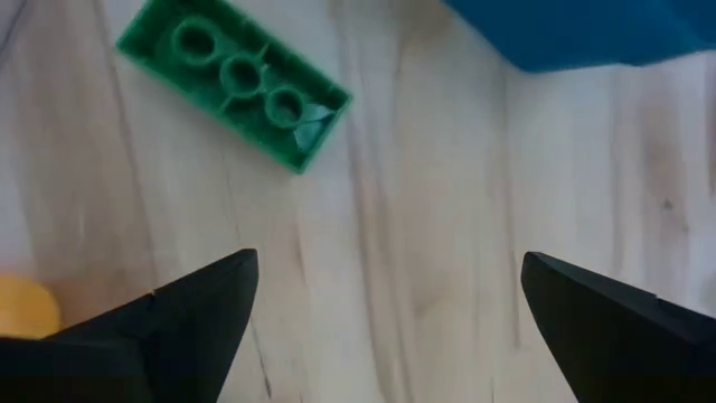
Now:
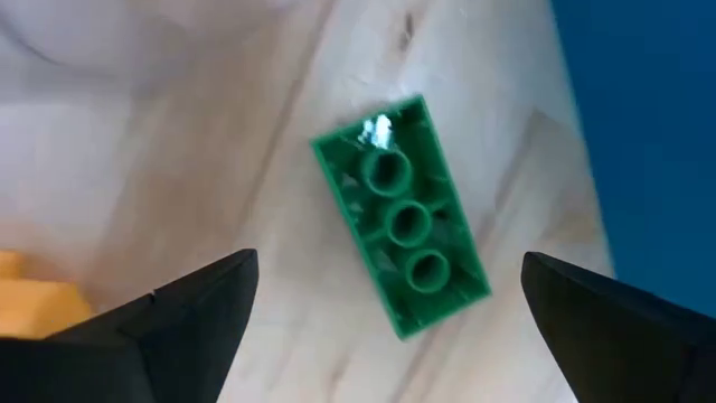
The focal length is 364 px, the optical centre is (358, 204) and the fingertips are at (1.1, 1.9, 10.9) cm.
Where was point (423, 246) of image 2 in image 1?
[270, 88]
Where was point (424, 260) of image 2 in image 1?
[279, 98]
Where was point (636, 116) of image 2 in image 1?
out of view
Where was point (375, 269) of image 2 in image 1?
[240, 125]
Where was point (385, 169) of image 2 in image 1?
[201, 39]
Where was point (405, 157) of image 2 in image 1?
[205, 21]
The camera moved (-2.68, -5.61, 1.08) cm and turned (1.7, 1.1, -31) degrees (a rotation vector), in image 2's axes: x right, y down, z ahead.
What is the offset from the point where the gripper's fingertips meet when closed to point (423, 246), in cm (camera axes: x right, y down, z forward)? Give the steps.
Same point in image 1: (270, 88)
Lens distortion: small
With the camera's turn undone = (270, 88) rotated by (-1.7, -1.1, 31) degrees = (333, 69)
Disparity in y = 69 - 246 = -177 px
Pixels from centre = 69 - 204 = -135 px
Depth = (focal length · move down - pixels from centre · move ahead) / disparity = (364 · (-5.61) - (-135) · 1.08) / (-177) = (-2042.04 - (-145.8)) / (-177) = -1896.24 / (-177) = 10.7 cm
Right of the camera = (x - centre x) · depth / focal length = (423 - 358) · 10.7 / 364 = 1.9 cm
Down from the camera = (y - centre y) · depth / focal length = (246 - 204) · 10.7 / 364 = 1.2 cm
Offset = (right, down, depth) - fingertips = (1.9, 1.2, 10.7) - (1.1, 1.9, 10.9) = (0.8, -0.7, -0.2) cm
If I closed now, would that point be between the fingertips? yes
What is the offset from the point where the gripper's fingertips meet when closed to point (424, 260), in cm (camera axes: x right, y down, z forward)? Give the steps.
Same point in image 1: (279, 98)
Lens distortion: small
With the camera's turn undone = (279, 98) rotated by (-1.7, -1.1, 31) degrees = (336, 82)
Disparity in y = 82 - 260 = -178 px
Pixels from centre = 82 - 204 = -122 px
Depth = (focal length · move down - pixels from centre · move ahead) / disparity = (364 · (-5.61) - (-122) · 1.08) / (-178) = (-2042.04 - (-131.76)) / (-178) = -1910.28 / (-178) = 10.7 cm
Right of the camera = (x - centre x) · depth / focal length = (424 - 358) · 10.7 / 364 = 1.9 cm
Down from the camera = (y - centre y) · depth / focal length = (260 - 204) · 10.7 / 364 = 1.6 cm
Offset = (right, down, depth) - fingertips = (1.9, 1.6, 10.7) - (1.1, 1.9, 10.9) = (0.8, -0.3, -0.2) cm
If I closed now, would that point be between the fingertips? yes
